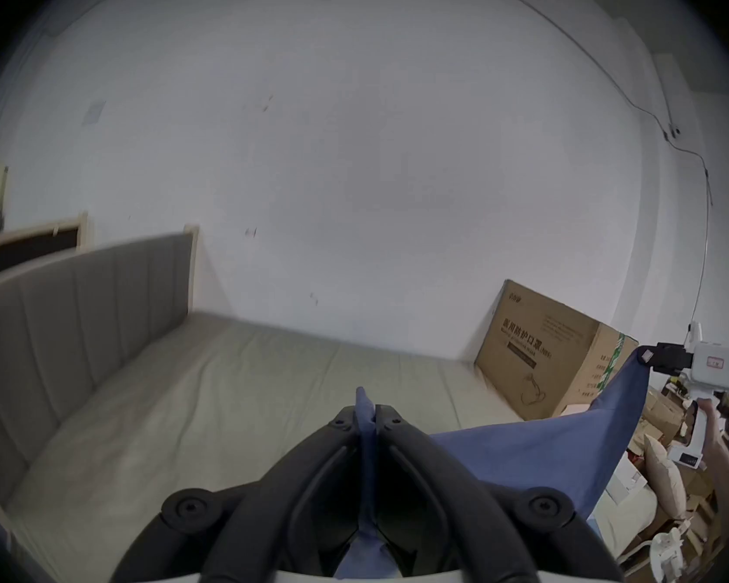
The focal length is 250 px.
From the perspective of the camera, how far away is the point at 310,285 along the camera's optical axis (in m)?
1.054

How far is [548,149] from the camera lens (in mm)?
978

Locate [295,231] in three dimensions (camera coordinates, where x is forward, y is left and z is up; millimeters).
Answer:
(989, 284, 252)

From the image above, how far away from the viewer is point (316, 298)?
1072mm

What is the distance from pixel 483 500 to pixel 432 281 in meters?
1.114

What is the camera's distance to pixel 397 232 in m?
1.042

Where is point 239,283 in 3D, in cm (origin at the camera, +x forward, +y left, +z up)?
(101.0, 55.5, 4.0)

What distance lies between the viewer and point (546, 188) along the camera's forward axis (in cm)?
104.6

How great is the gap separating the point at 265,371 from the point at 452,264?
910mm

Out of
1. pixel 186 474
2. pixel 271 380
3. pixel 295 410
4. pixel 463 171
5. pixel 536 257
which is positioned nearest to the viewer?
pixel 186 474

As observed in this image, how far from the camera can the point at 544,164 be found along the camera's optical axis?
3.297ft

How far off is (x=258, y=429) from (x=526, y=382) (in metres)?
1.019

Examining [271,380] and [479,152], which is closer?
[271,380]

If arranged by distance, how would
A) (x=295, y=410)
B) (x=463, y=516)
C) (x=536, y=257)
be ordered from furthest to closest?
(x=536, y=257) → (x=295, y=410) → (x=463, y=516)

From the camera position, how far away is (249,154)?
87.6 centimetres

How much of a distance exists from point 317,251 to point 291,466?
3.285 feet

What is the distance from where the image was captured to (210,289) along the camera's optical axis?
39.20 inches

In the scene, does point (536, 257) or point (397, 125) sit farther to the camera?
point (536, 257)

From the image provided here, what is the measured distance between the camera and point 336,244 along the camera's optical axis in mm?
1025

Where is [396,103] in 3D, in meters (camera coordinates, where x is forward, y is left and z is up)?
(0.882, -0.136, 0.829)

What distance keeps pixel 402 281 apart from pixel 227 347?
774 mm

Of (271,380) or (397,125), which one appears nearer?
(271,380)

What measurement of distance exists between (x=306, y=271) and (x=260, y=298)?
0.240 meters
